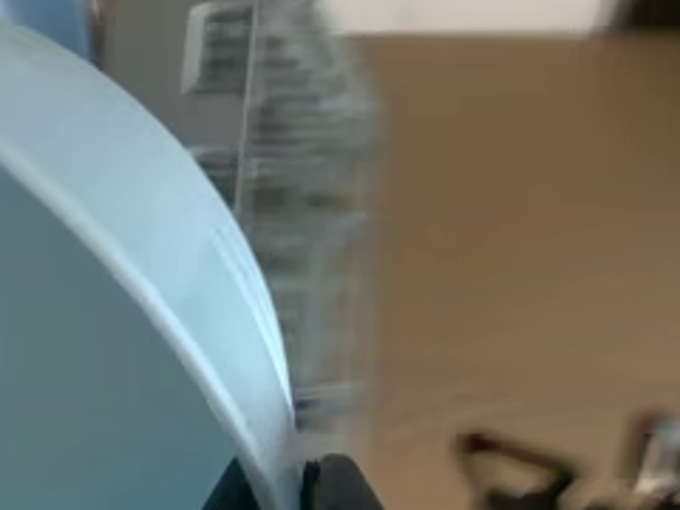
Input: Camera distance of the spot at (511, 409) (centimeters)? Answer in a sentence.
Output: The camera is separated from the spot at (511, 409) by 112.4 centimeters.
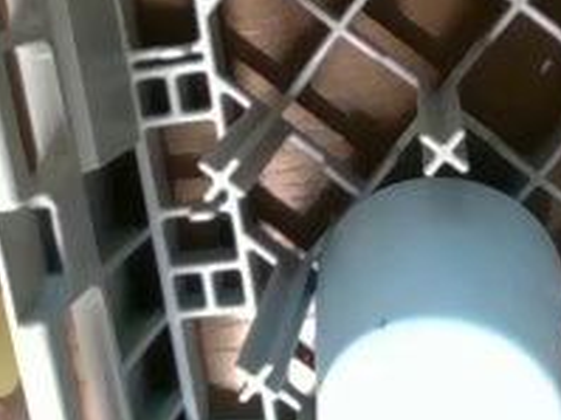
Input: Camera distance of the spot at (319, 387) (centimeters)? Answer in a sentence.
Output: The camera is separated from the spot at (319, 387) by 21.6 centimeters.
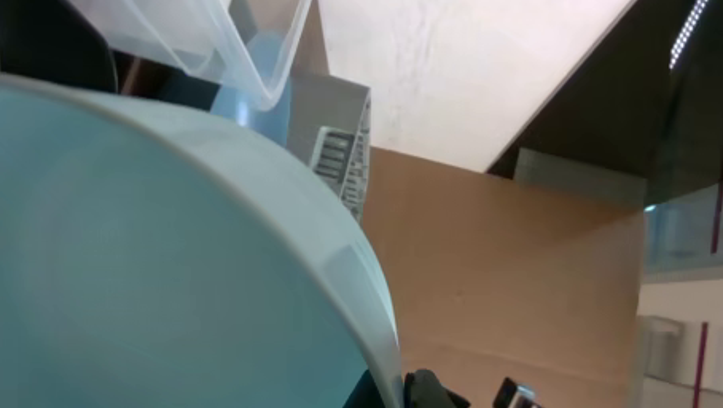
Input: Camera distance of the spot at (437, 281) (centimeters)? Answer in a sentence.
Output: The camera is separated from the spot at (437, 281) by 118.3 centimeters.
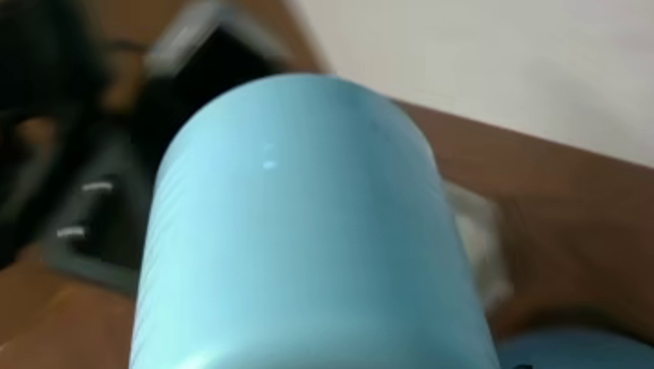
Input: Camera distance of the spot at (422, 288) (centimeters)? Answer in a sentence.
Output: The camera is separated from the spot at (422, 288) by 8.6 centimeters.
